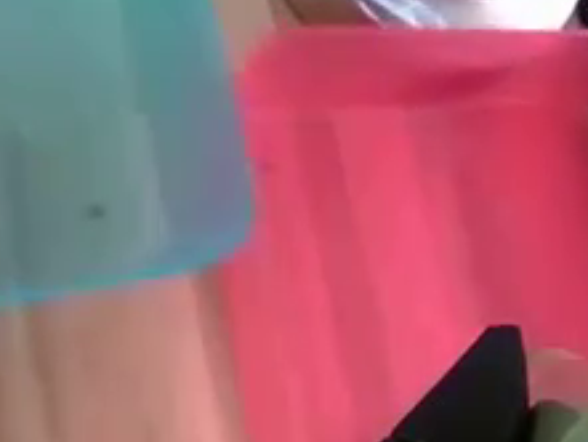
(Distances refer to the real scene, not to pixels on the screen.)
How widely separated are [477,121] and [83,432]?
174 mm

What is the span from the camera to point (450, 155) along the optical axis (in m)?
0.327

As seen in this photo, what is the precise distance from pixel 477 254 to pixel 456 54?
0.269ft

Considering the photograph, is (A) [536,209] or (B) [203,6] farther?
(A) [536,209]

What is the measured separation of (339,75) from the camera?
0.278m

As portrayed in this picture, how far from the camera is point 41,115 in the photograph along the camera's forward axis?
28.2 centimetres

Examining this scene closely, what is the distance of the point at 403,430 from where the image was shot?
7.7 cm

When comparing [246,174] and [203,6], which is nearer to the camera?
[246,174]

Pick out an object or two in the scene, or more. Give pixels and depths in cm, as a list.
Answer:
- pink bin [445,211]: 32.2 cm

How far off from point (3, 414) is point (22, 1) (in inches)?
4.77

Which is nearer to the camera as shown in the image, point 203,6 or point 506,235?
point 203,6

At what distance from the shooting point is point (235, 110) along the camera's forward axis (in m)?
0.231

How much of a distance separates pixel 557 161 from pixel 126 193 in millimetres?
167

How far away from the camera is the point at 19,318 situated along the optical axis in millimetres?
272

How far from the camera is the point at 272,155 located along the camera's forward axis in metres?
0.303

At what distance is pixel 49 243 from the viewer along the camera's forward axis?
0.910 ft

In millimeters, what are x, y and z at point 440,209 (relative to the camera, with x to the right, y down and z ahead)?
(55, -5, 321)

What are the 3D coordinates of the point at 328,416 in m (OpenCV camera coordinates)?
(0.013, 0.065, 0.294)
